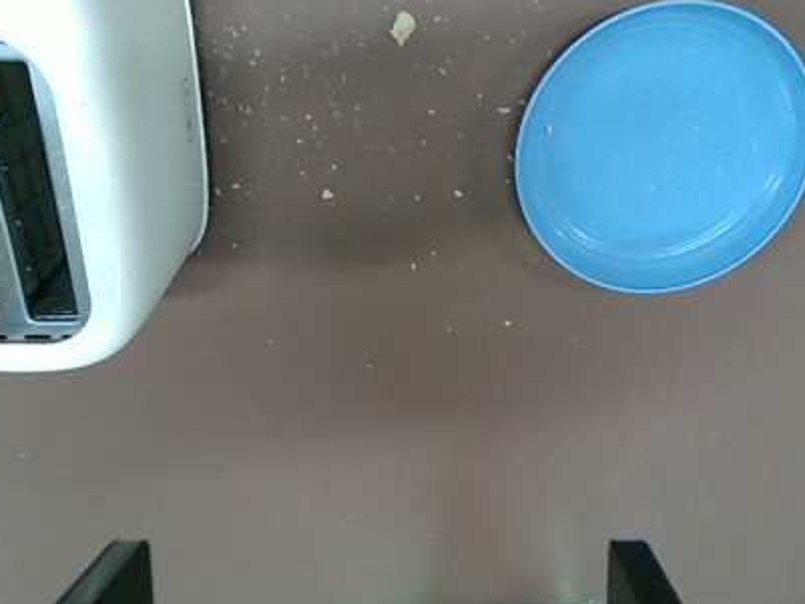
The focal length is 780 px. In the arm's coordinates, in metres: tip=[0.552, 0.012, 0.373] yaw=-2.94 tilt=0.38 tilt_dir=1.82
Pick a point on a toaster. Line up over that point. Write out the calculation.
Toaster: pixel (83, 33)
Where the gripper would land: (401, 93)
Offset right in the image ≈ -0.132 m
Offset up in the image ≈ 0.071 m
Image right, in the arm's axes = (cos(yaw), sin(yaw)) = (cos(-2.94), sin(-2.94)) = (-0.980, -0.200)
Image up, in the arm's axes = (-sin(yaw), cos(yaw)) = (0.200, -0.980)
Move = offset right × image right + offset up × image up = -0.132 × (-0.980, -0.200) + 0.071 × (0.200, -0.980) = (0.144, -0.043) m
Goal = tip + move = (0.552, 0.012) + (0.144, -0.043) = (0.696, -0.031) m
Length of the move = √(0.144² + (-0.043)²) = 0.150 m
Lined up already (within 0.02 m)? 0.150 ≥ 0.02, so no
